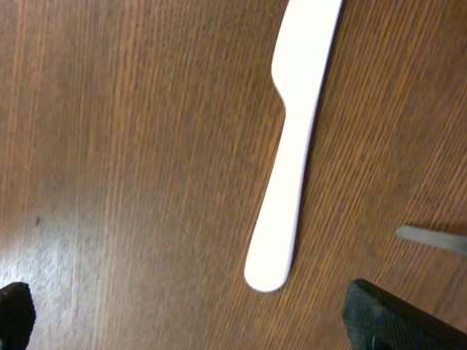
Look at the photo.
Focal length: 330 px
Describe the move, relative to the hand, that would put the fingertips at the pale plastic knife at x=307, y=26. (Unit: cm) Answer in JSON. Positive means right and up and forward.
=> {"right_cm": 5.0, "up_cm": 7.1, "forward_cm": 8.3}
